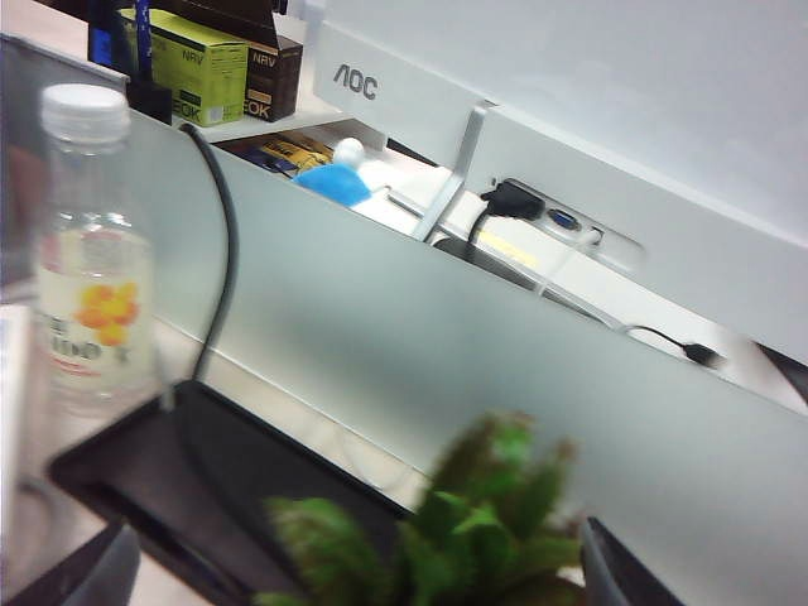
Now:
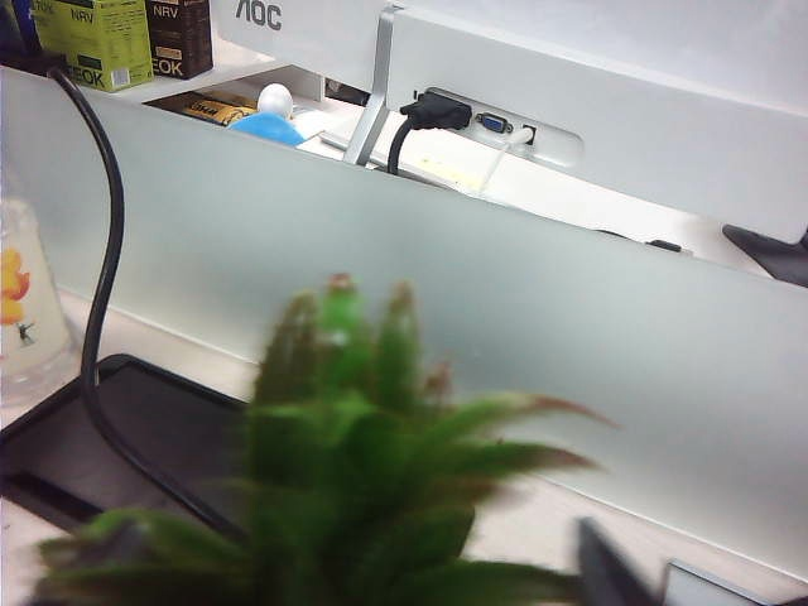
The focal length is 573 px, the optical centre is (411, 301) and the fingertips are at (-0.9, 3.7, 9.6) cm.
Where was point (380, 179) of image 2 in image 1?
[461, 268]
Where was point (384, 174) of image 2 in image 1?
[465, 263]
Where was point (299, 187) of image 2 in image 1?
[389, 262]
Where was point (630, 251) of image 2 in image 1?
[679, 369]
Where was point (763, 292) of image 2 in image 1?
[783, 420]
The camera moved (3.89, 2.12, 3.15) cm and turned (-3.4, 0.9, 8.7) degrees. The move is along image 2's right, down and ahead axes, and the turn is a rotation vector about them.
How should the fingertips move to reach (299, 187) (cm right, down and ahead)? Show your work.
Same point in image 1: (389, 262)
Lens distortion: small
Without the rotation = (389, 262) rotated by (3.4, -0.9, -8.7) degrees = (372, 232)
Shift in x = 372 - 299 = 73 px
Pixels from centre = 372 - 411 = -39 px
Depth = (focal length · move right - pixels from centre · move ahead) / shift = (573 · 3.89 - (-39) · 3.15) / 73 = (2228.97 - (-122.85)) / 73 = 2351.82 / 73 = 32.2 cm
Right of the camera = (x - centre x) · depth / focal length = (299 - 411) · 32.2 / 573 = -6.3 cm
Down from the camera = (y - centre y) · depth / focal length = (187 - 301) · 32.2 / 573 = -6.4 cm
Offset = (right, down, depth) - fingertips = (-6.3, -6.4, 32.2) - (-0.9, 3.7, 9.6) = (-5.4, -10.1, 22.6) cm
Would the fingertips close on that exact spot? no
